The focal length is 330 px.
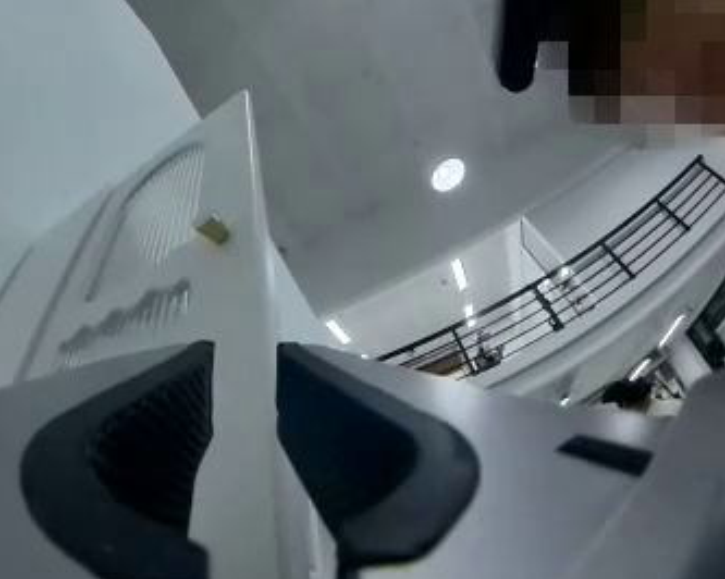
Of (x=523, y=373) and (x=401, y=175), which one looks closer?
(x=523, y=373)

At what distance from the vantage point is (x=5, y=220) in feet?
1.269

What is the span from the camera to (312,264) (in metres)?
6.508

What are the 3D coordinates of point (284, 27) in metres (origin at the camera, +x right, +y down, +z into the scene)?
(-0.794, -3.334, 3.296)

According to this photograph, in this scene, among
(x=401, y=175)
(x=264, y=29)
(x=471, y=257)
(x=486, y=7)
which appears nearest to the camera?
(x=264, y=29)

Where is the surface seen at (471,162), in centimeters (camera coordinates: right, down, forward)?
(206.4, -216.6, 589.5)

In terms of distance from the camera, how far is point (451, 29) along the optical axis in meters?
3.982

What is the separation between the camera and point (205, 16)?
112.15 inches

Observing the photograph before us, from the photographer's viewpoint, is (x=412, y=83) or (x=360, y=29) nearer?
(x=360, y=29)

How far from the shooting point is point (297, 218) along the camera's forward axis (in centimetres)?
575.8

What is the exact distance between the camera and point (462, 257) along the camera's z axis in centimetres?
675.0

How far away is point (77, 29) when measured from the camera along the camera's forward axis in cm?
66.7

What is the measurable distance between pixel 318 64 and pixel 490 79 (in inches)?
112.39

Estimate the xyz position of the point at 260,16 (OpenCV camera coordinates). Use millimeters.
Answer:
(-1071, -3412, 3087)

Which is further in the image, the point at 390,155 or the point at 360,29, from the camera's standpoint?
the point at 390,155

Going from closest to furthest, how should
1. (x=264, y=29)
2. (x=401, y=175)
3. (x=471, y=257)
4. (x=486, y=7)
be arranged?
(x=264, y=29) < (x=486, y=7) < (x=401, y=175) < (x=471, y=257)

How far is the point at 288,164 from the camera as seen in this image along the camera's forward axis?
193.75 inches

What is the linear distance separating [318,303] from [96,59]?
20.581 feet

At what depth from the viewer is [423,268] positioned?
660.7 centimetres

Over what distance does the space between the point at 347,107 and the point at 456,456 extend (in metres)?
5.154

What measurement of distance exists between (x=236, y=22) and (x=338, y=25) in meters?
1.392

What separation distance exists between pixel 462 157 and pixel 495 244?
1.896 meters

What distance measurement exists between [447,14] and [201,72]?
3.663 meters
